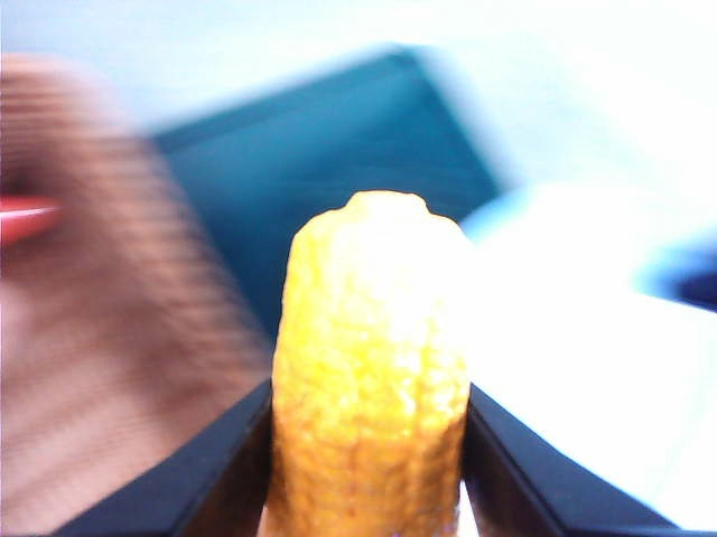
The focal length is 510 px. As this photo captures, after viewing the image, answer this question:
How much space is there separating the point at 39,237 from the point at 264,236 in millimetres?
114

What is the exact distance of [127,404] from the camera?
0.246 meters

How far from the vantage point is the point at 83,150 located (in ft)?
0.754

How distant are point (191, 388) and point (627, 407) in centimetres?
33.0

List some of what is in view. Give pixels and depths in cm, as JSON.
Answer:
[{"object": "corn", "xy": [370, 369], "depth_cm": 8.4}]

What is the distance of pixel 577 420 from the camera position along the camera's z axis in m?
0.373

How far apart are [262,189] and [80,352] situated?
0.137 metres

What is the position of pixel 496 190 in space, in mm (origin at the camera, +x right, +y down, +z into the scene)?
(103, -62, 404)

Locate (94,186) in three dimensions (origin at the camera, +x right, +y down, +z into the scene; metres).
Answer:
(-0.124, -0.038, 0.234)

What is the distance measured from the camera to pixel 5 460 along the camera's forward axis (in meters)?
0.220

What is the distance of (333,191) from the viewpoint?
337mm

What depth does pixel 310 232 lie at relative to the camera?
0.098m

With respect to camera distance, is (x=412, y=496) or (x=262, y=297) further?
(x=262, y=297)

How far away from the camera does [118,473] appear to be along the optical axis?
0.237m

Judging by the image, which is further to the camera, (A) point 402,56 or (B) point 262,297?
(A) point 402,56

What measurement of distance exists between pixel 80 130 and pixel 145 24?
0.425 ft

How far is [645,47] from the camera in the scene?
0.559 meters
